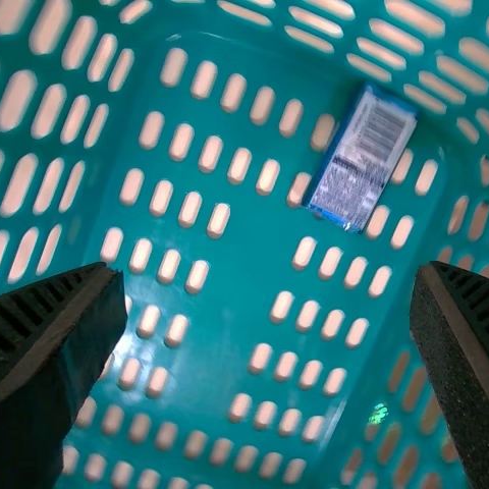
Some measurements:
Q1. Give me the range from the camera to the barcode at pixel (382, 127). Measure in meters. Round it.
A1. 0.22 m.

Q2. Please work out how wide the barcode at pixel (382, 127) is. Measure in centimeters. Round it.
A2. 2 cm.

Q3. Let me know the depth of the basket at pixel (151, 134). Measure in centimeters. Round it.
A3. 23 cm.

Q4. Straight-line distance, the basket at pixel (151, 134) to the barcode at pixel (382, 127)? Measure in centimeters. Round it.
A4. 13 cm.

